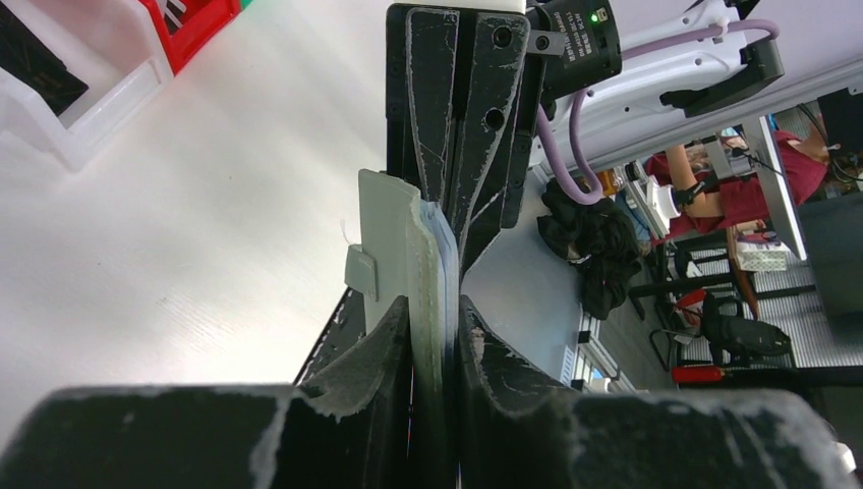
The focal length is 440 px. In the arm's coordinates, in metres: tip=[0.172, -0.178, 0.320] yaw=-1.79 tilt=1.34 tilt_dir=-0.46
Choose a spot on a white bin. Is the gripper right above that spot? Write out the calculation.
White bin: pixel (97, 33)
Spot straight below the gripper: (161, 364)
Error right in the picture ≈ -0.104 m
Error up in the picture ≈ 0.254 m
Picture right, in the arm's axes = (cos(yaw), sin(yaw)) = (cos(-1.79), sin(-1.79)) = (-0.217, -0.976)
Picture up, in the arm's axes = (-sin(yaw), cos(yaw)) = (0.976, -0.217)
Move = error right * picture right + error up * picture up = -0.104 * (-0.217, -0.976) + 0.254 * (0.976, -0.217) = (0.270, 0.046) m
Target = tip + move = (0.172, -0.178) + (0.270, 0.046) = (0.442, -0.132) m
Distance to move = sqrt(0.270^2 + 0.046^2) = 0.274 m
Lined up (within 0.02 m)? 0.274 >= 0.02, so no
